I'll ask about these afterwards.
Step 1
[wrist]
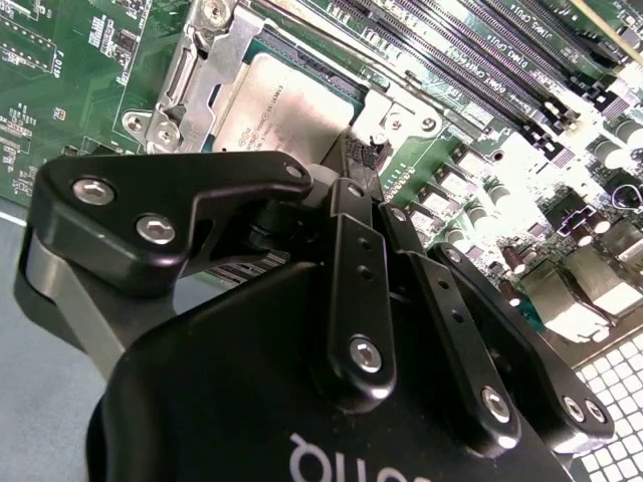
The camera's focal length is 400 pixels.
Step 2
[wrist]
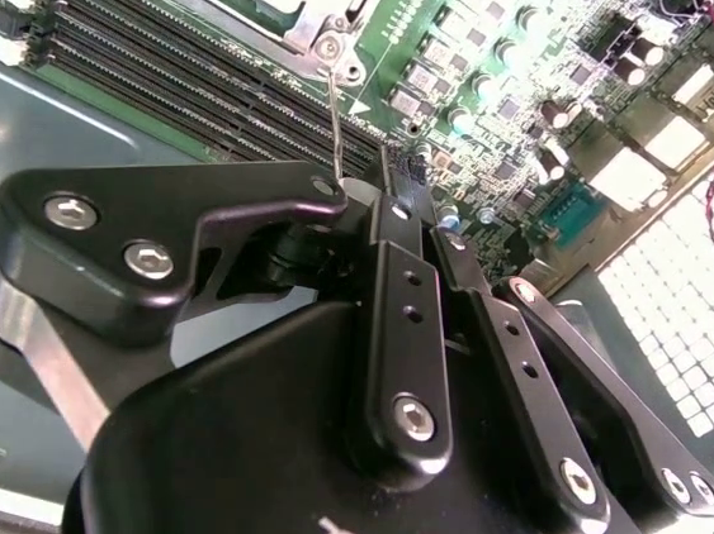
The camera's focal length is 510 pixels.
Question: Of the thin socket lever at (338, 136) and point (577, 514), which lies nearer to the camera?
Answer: point (577, 514)

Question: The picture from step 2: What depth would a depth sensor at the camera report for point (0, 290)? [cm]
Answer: 7.3 centimeters

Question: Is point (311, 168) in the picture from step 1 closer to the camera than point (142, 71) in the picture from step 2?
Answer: yes

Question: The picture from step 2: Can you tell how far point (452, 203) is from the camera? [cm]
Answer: 22.5 centimeters

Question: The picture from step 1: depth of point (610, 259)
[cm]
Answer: 17.1 centimeters

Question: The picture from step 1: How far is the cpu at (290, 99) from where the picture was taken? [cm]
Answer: 13.7 centimeters

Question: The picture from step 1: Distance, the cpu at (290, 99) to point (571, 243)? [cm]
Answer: 14.4 centimeters

